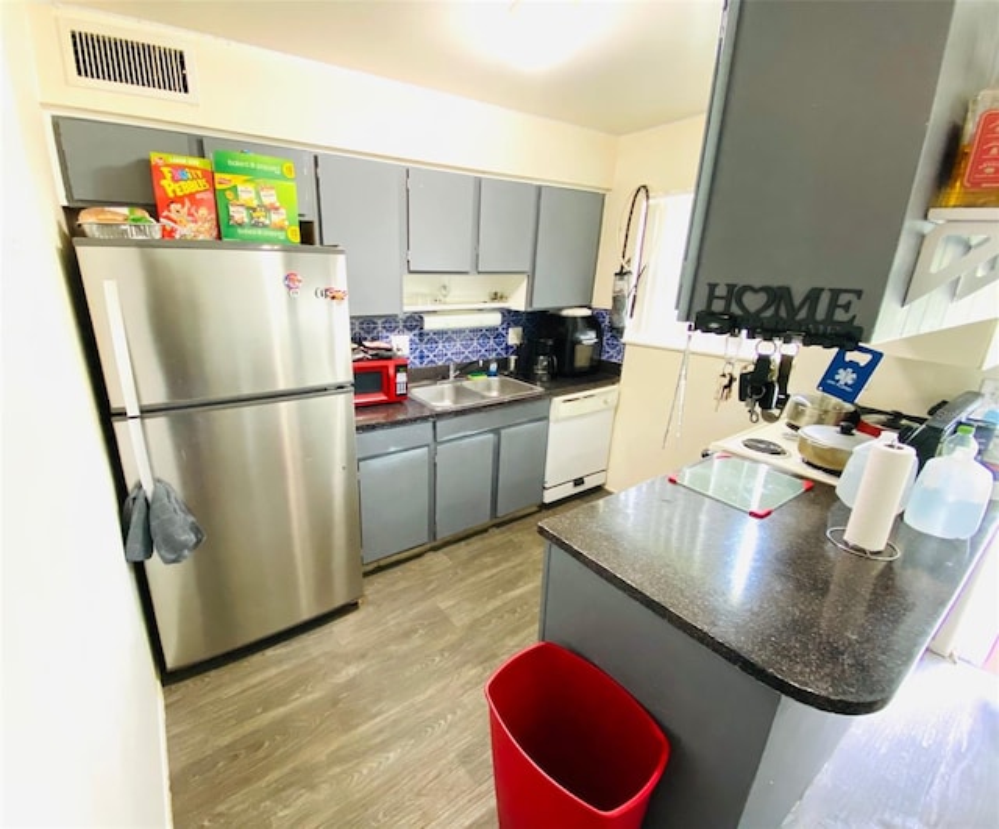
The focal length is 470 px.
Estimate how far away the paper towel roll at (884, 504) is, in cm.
110.4
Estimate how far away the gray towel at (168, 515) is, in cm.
151.7
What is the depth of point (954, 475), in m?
1.223
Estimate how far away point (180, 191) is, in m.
1.683
